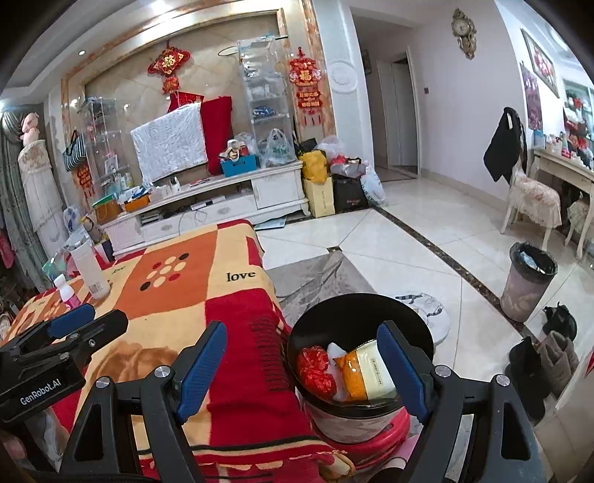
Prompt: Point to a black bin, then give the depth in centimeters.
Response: (326, 319), 36 centimeters

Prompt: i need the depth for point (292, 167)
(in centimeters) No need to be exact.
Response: 179

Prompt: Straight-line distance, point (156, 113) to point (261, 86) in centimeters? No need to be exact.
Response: 107

